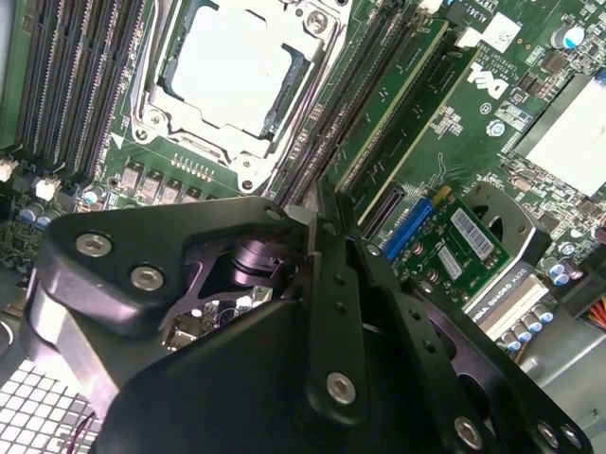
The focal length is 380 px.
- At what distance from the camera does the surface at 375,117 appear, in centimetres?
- I'd estimate 16.1 cm.
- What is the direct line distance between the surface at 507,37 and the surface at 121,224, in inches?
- About 6.7 in.
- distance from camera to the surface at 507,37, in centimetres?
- 15.9 cm, roughly.
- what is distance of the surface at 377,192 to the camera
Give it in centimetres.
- It's 16.3 cm away.
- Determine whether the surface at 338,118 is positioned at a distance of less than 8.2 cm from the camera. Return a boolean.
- False
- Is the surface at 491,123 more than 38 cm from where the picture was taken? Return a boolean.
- False
